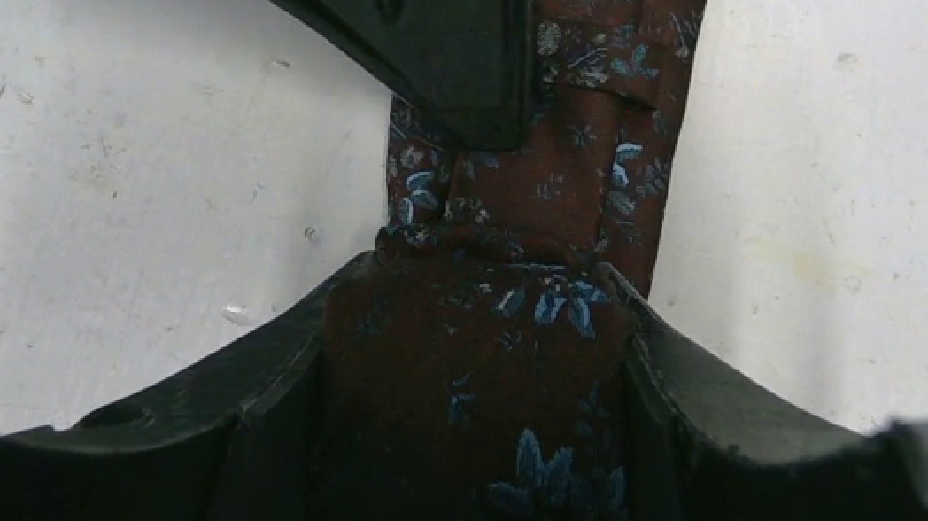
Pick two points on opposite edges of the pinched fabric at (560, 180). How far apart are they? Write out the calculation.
Real span ≈ 5.9 cm
Opposite edges: (388, 156), (665, 196)
Apparent span = √((665 - 388)² + (196 - 156)²) = 280 px
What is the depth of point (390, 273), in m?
0.11
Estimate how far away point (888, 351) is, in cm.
16.7
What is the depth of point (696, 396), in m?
0.08
